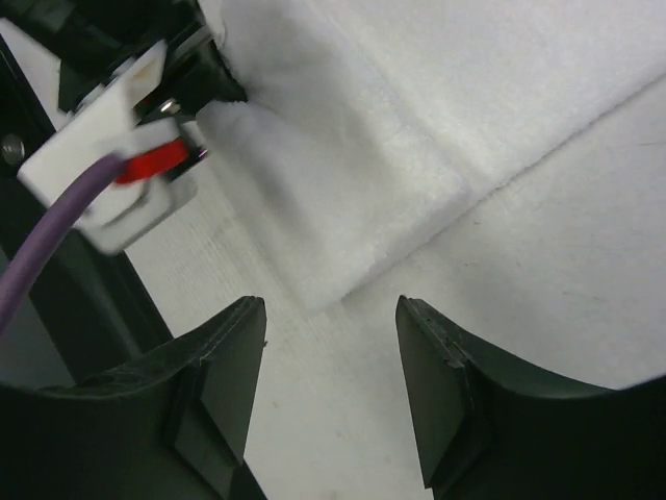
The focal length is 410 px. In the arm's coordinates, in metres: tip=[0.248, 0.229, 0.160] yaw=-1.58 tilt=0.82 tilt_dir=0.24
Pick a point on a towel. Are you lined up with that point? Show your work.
Towel: at (391, 111)
Where the gripper would land, going straight down: (376, 262)
Error right in the image ≈ 0.008 m
Error up in the image ≈ 0.098 m
Image right, in the arm's axes = (cos(yaw), sin(yaw)) = (cos(-1.58), sin(-1.58)) = (-0.009, -1.000)
Image up, in the arm's axes = (-sin(yaw), cos(yaw)) = (1.000, -0.009)
Move = error right × image right + error up × image up = 0.008 × (-0.009, -1.000) + 0.098 × (1.000, -0.009) = (0.098, -0.009) m
New position = tip + move = (0.248, 0.229) + (0.098, -0.009) = (0.346, 0.220) m
Length of the move = √(0.098² + (-0.009)²) = 0.098 m
Lined up (within 0.02 m)? 0.098 ≥ 0.02, so no
